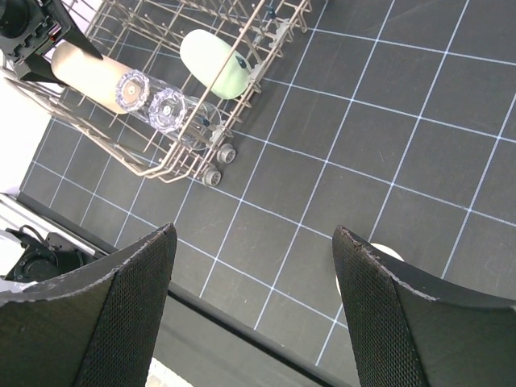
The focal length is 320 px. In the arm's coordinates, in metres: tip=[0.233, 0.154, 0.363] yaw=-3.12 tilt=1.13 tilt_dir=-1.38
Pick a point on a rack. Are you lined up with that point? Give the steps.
Rack: at (162, 171)
Where the gripper would land if lowered straight down: (335, 254)
Error right in the picture ≈ -0.211 m
Error up in the picture ≈ 0.108 m
Picture right, in the arm's axes = (cos(yaw), sin(yaw)) = (cos(-3.12), sin(-3.12)) = (-1.000, -0.022)
Picture up, in the arm's axes = (-sin(yaw), cos(yaw)) = (0.022, -1.000)
Move = error right * picture right + error up * picture up = -0.211 * (-1.000, -0.022) + 0.108 * (0.022, -1.000) = (0.213, -0.103) m
Target = tip + move = (0.233, 0.154) + (0.213, -0.103) = (0.446, 0.051) m
Length of the move = sqrt(0.213^2 + (-0.103)^2) = 0.237 m
Lined up (within 0.02 m)? 0.237 >= 0.02, so no
